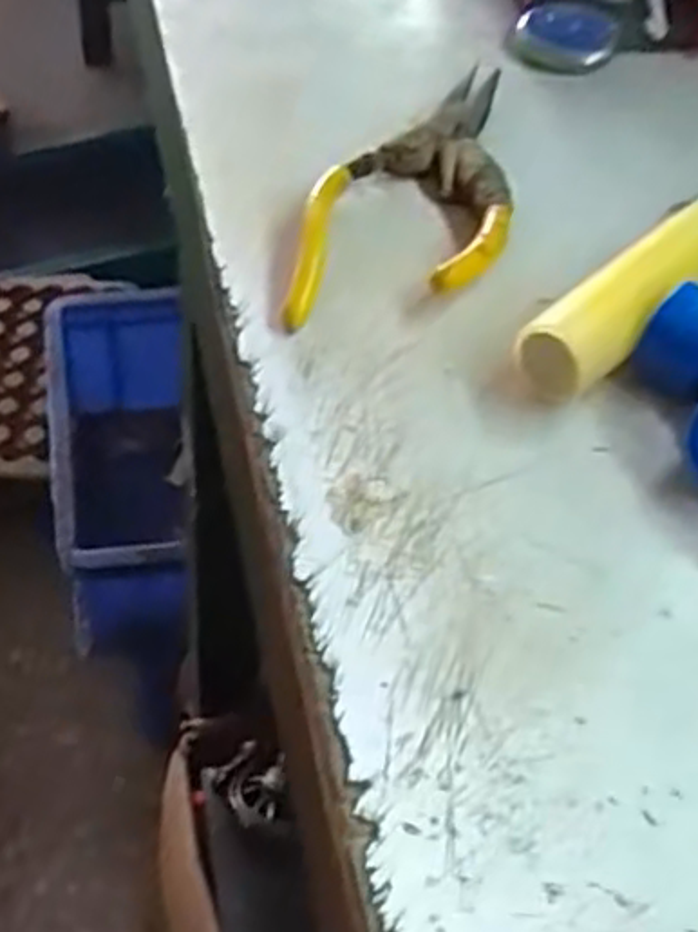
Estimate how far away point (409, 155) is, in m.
0.354
